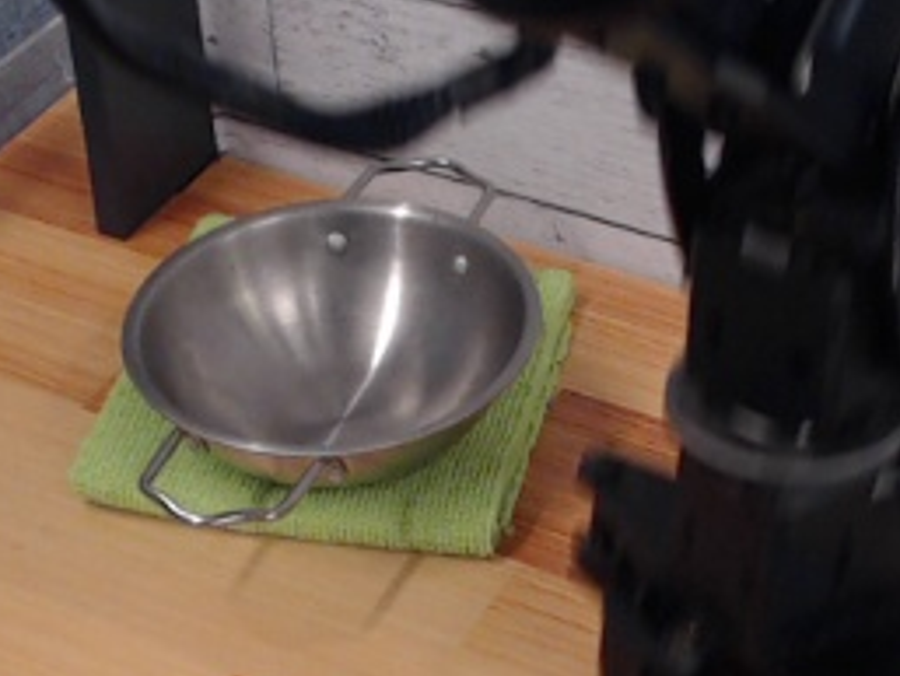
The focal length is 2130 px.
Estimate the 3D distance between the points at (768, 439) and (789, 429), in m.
0.004
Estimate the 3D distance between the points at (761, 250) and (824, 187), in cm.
1.9
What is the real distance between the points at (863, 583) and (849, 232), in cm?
7.1
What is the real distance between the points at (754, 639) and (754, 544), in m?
0.02
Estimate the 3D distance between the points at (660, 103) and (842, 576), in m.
0.09
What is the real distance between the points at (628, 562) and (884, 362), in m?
0.09
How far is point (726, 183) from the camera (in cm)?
34.1
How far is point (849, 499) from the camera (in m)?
0.35
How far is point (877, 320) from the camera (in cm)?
32.8
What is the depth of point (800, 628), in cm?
36.4
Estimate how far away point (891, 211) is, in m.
0.30
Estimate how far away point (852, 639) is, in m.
0.37
